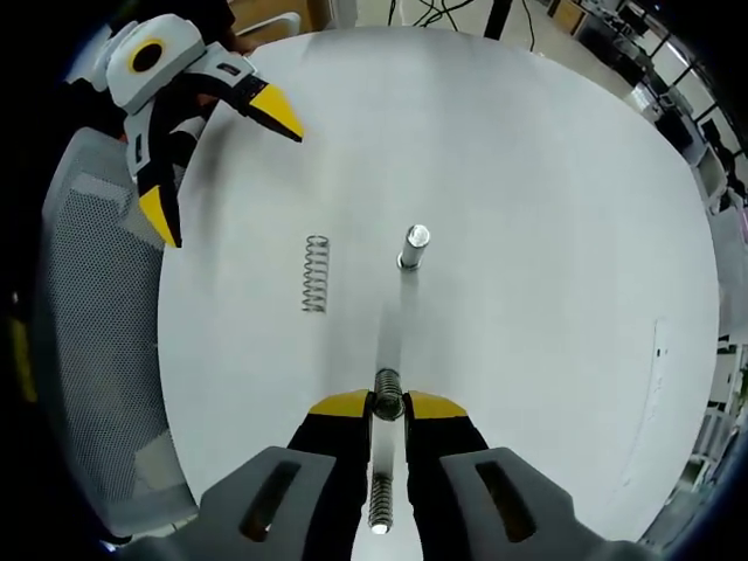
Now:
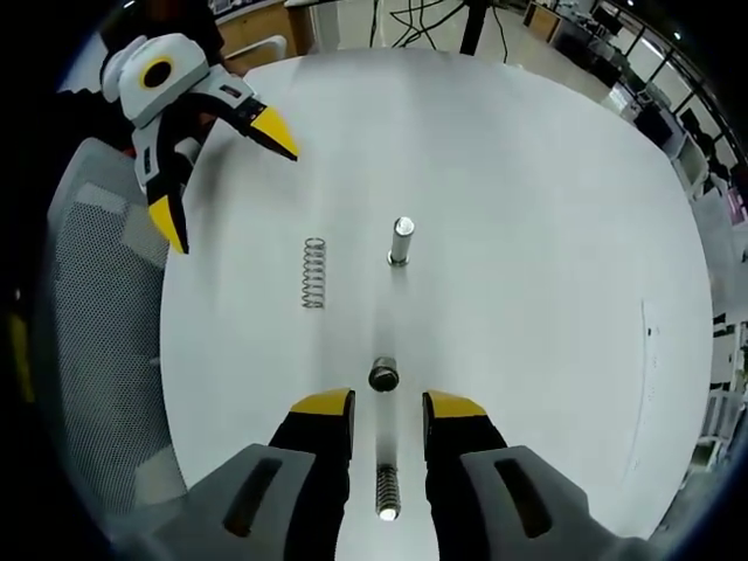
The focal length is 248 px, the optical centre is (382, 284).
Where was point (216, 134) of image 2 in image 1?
[218, 115]
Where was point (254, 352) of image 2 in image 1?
[252, 353]
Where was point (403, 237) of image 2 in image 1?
[417, 248]
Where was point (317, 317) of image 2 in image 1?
[318, 321]
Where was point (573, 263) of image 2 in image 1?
[590, 276]
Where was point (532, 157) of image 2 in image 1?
[557, 156]
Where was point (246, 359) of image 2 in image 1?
[244, 359]
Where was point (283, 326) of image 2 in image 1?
[283, 328]
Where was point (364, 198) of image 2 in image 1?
[374, 191]
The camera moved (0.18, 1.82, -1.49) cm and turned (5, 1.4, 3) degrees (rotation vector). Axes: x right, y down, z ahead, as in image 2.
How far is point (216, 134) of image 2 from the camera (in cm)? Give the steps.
Match in image 1: (218, 115)
Lens distortion: too large to triangulate
Depth ~ 23.0 cm
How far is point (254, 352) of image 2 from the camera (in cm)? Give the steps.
Match in image 1: (252, 353)
Lens distortion: too large to triangulate
Depth ~ 17.5 cm
